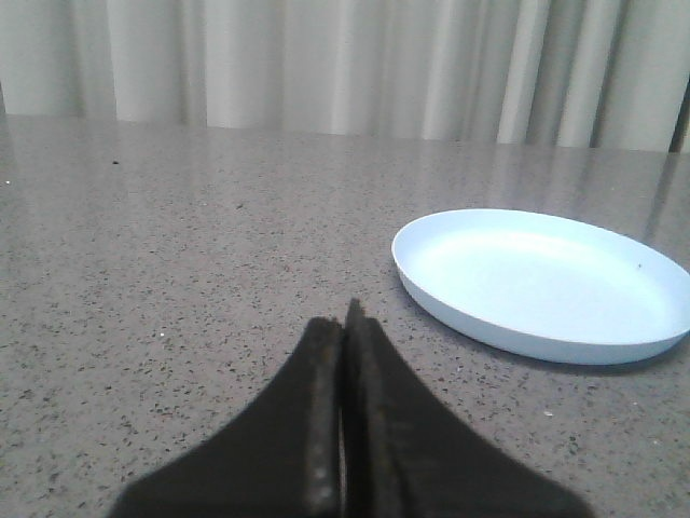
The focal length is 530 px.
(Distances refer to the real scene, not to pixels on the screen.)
- What is the direct line distance between the spot at 153,18 and the spot at 441,207?
- 489 millimeters
- Can you tell how far the spot at 626,499 is from the camera?
- 196 millimeters
- How far do you reckon the spot at 501,381 is from the spot at 74,108?
- 732 millimeters
- depth of the spot at 153,18 relative to the spot at 501,381, how much more
- 456 millimeters
- Distance from camera to the spot at 74,108: does it exceed 490 millimeters? Answer yes or no.
- Yes
